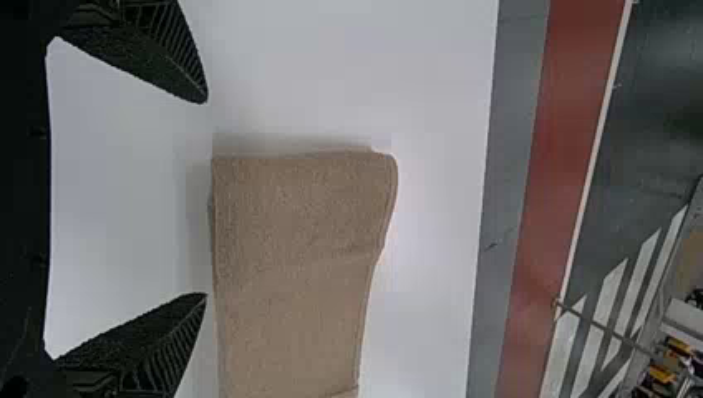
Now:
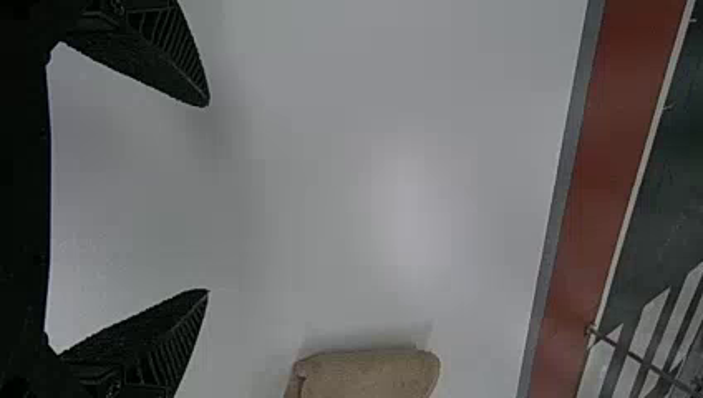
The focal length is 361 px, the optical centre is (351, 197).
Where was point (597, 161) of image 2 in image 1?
[555, 139]
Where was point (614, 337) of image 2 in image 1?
[578, 308]
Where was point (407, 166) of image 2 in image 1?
[325, 112]
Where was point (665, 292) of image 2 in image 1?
[623, 263]
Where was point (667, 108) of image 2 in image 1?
[616, 87]
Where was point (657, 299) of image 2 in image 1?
[616, 269]
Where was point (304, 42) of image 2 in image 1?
out of view
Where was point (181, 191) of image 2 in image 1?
[66, 128]
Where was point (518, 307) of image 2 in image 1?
[462, 264]
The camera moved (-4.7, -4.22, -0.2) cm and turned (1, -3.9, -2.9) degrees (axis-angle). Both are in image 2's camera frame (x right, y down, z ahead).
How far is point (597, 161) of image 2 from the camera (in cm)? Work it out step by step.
Same point in image 1: (555, 139)
Lens distortion: small
With the camera's turn undone = (555, 139) rotated by (-1, 3.9, 2.9) degrees = (591, 155)
Disparity in x = 591 - 597 = -6 px, too small to triangulate
Depth by eye ≈ 210.5 cm
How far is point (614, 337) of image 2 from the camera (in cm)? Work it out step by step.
Same point in image 1: (578, 308)
Lens distortion: small
With the camera's turn undone = (578, 308) rotated by (-1, 3.9, 2.9) degrees = (609, 333)
Disparity in x = 609 - 614 = -5 px, too small to triangulate
Depth by eye ≈ 325.7 cm
